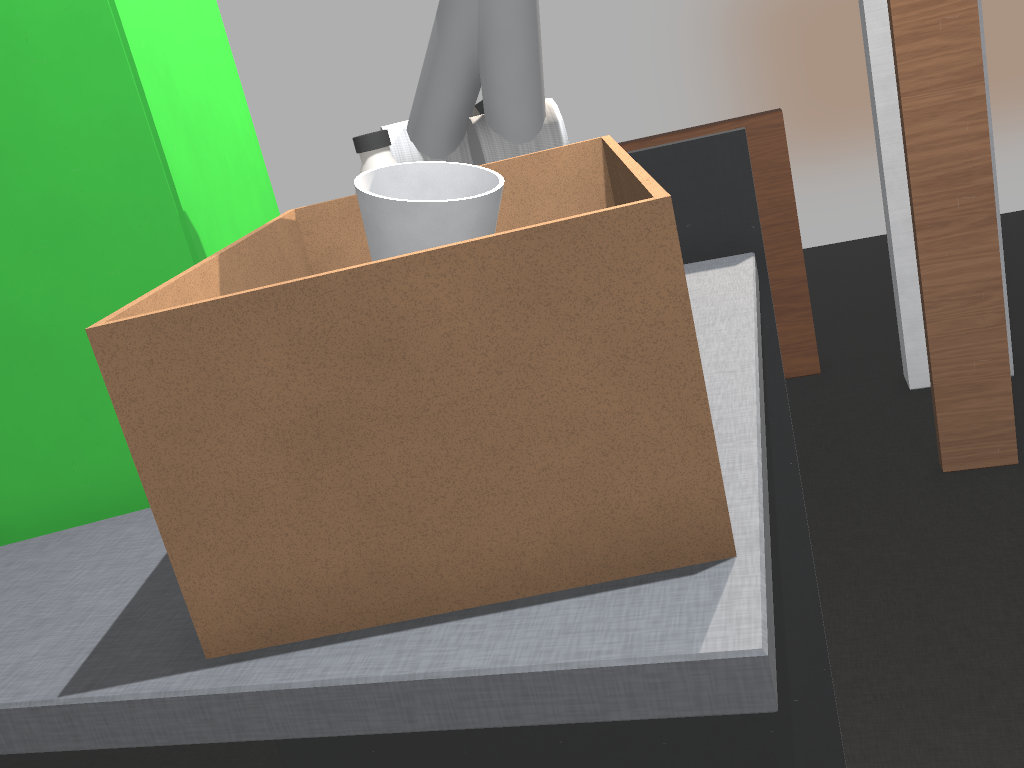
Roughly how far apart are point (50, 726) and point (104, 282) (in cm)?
30.4

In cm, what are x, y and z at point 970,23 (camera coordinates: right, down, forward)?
(94.1, -74.0, 206.9)

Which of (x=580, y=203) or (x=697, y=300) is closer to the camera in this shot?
(x=580, y=203)

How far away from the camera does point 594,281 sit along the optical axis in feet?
1.412

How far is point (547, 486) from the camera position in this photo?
0.459 meters

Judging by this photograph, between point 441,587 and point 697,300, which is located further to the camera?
point 697,300

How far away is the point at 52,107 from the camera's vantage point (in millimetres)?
645

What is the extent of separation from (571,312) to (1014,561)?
1.867 m

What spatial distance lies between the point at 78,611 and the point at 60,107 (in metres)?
0.317

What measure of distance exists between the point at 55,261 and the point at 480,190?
0.288m

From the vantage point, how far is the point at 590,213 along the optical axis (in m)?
0.423

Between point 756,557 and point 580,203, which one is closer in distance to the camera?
point 756,557

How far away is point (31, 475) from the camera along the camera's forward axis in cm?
70.8

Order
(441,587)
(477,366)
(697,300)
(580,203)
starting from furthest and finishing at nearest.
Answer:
(697,300) > (580,203) > (441,587) > (477,366)

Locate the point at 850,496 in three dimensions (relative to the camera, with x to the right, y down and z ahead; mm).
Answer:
(805, 267, 2397)

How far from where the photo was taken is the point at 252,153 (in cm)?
104.5

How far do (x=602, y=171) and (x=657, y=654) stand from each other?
1.525 feet

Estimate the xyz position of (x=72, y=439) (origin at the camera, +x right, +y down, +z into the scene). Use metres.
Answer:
(-0.307, 0.039, 0.704)

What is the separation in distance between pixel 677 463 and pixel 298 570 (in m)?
0.184

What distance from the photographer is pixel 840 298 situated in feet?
12.995

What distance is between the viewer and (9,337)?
68.1 cm

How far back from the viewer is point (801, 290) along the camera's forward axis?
3.140 meters

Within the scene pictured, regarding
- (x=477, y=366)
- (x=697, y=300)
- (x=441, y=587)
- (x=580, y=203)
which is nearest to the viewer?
(x=477, y=366)
